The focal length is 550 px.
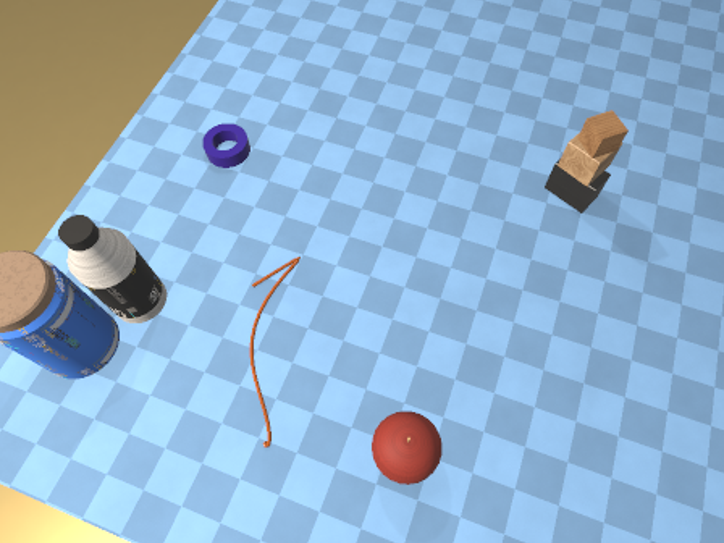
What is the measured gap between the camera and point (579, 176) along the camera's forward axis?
0.60 m

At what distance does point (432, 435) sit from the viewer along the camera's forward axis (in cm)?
47.9

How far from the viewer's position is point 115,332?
0.57 meters

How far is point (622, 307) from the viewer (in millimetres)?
587

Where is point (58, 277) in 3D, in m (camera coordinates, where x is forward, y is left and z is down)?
(0.482, 0.267, 0.005)

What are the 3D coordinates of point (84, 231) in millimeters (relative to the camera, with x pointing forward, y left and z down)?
(478, 242, -34)

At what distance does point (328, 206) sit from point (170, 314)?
22.0cm

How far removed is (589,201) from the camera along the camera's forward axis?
62.2 cm

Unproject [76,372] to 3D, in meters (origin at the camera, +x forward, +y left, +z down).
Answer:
(0.546, 0.286, 0.102)

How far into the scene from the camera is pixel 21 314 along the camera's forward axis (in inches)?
17.57

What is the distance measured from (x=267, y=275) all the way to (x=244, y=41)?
0.39 meters

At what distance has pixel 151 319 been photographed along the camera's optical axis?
0.60 m

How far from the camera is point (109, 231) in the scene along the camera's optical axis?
510 millimetres

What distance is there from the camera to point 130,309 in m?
0.56

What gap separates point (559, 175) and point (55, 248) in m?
0.59

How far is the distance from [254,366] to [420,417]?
18.4 centimetres
